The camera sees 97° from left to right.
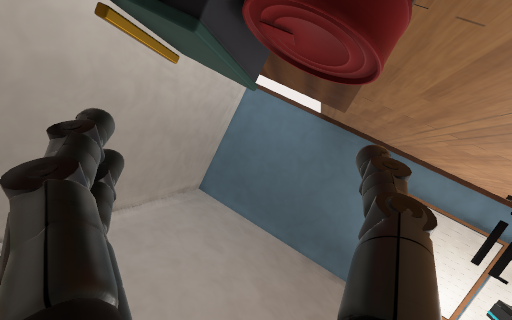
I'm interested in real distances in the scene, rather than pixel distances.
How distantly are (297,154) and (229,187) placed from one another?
1994mm

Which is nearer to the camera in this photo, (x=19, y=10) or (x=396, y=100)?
(x=19, y=10)

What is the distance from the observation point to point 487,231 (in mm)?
4551

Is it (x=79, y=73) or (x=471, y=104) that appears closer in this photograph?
(x=471, y=104)

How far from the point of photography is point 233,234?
486.3cm

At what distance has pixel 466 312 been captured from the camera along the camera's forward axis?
15.156 feet

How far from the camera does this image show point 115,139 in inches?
119.44

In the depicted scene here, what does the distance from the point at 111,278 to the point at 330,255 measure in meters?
6.06

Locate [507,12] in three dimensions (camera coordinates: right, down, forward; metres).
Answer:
(1.057, -0.620, 0.950)

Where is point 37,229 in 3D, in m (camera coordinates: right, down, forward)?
(-0.048, 0.015, 0.050)

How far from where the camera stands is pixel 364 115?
3617 millimetres

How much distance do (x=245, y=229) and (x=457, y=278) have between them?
451.6 centimetres

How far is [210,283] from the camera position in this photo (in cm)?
325.7

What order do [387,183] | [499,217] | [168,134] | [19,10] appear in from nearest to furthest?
[387,183] < [19,10] < [168,134] < [499,217]

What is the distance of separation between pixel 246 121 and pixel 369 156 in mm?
5845

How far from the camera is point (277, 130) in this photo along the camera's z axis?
18.563 ft

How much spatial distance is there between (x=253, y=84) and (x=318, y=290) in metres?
5.09

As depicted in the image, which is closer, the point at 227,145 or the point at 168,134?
the point at 168,134

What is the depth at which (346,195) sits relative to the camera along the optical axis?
5.25 m

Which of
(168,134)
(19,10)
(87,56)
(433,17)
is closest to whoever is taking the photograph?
(433,17)

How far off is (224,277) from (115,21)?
3870 mm

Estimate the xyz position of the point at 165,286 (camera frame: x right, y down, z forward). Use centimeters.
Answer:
(-114.2, 159.6, 285.3)

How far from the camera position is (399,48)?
5.046ft
